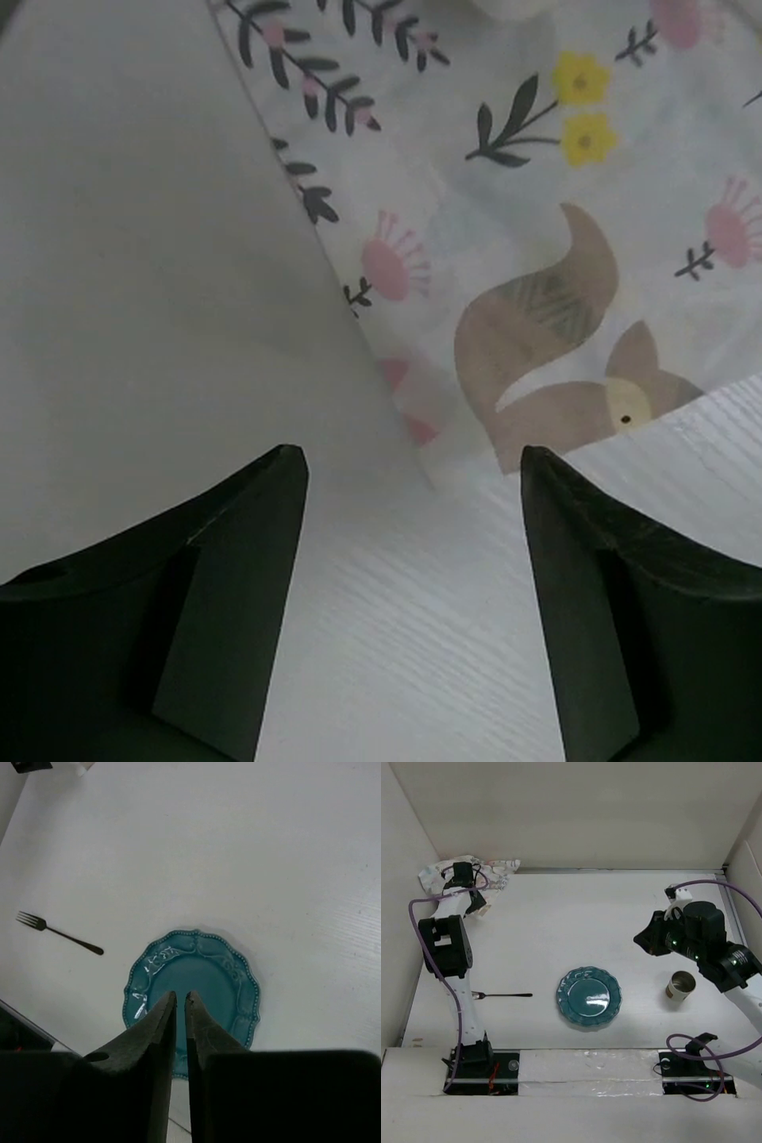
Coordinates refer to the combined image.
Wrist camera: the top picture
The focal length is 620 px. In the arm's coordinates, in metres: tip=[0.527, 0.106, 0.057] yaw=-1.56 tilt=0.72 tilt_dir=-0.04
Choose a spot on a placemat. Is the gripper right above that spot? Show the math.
Placemat: pixel (556, 286)
Where the gripper would land: (408, 427)
Gap right in the image ≈ 0.041 m
Gap up in the image ≈ 0.040 m
Image right, in the arm's axes = (cos(yaw), sin(yaw)) = (cos(-1.56), sin(-1.56)) = (0.011, -1.000)
Image up, in the arm's axes = (-sin(yaw), cos(yaw)) = (1.000, 0.011)
Move = gap right × image right + gap up × image up = 0.041 × (0.011, -1.000) + 0.040 × (1.000, 0.011) = (0.040, -0.041) m
Target = tip + move = (0.527, 0.106) + (0.040, -0.041) = (0.567, 0.065) m
Length of the move = √(0.040² + (-0.041)²) = 0.057 m
Lined up (within 0.02 m)? 0.057 ≥ 0.02, so no
